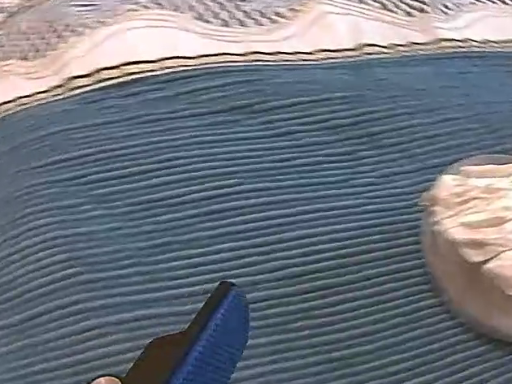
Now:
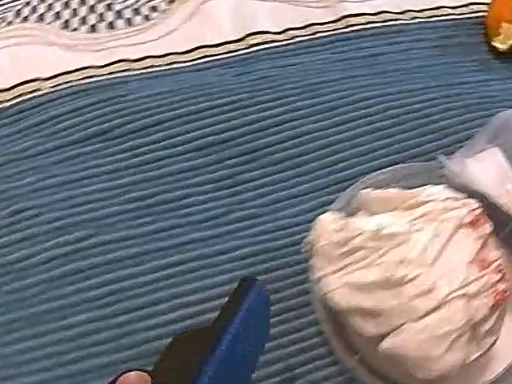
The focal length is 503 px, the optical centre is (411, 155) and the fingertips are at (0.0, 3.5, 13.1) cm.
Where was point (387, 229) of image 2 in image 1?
[494, 185]
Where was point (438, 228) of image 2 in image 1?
out of view
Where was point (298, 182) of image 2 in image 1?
[407, 162]
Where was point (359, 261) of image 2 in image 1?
[472, 207]
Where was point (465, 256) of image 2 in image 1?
out of view
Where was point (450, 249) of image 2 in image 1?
out of view
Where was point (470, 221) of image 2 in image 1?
out of view
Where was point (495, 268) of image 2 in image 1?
out of view
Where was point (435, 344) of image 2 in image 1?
out of view
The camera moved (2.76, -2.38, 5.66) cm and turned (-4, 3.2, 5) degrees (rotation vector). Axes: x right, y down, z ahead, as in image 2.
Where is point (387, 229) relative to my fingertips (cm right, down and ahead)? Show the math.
Match in image 1: (494, 185)
Lens distortion: small
With the camera's turn undone = (494, 185) rotated by (4, -3.2, -5) degrees = (466, 144)
Shift in y = 144 - 229 = -85 px
Pixels from centre = 144 - 155 = -11 px
Depth = (focal length · move down - pixels from centre · move ahead) / shift = (503 · (-2.38) - (-11) · 5.66) / (-85) = (-1197.14 - (-62.26)) / (-85) = -1134.88 / (-85) = 13.4 cm
Right of the camera = (x - centre x) · depth / focal length = (387 - 411) · 13.4 / 503 = -0.6 cm
Down from the camera = (y - centre y) · depth / focal length = (229 - 155) · 13.4 / 503 = 2.0 cm
From the fingertips = (right, down, depth) - fingertips = (-0.6, 2.0, 13.4) - (0.0, 3.5, 13.1) = (-0.6, -1.5, 0.3) cm
Is that point where the fingertips would close? maybe
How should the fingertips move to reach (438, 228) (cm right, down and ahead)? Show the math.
Match in image 1: out of view, so can't triangulate
Depth ≈ 13.8 cm
Right of the camera = (x - centre x) · depth / focal length = (438 - 411) · 13.8 / 503 = 0.7 cm
Down from the camera = (y - centre y) · depth / focal length = (228 - 155) · 13.8 / 503 = 2.0 cm
From the fingertips = (right, down, depth) - fingertips = (0.7, 2.0, 13.8) - (0.0, 3.5, 13.1) = (0.7, -1.5, 0.7) cm
Is that point where the fingertips would close? maybe
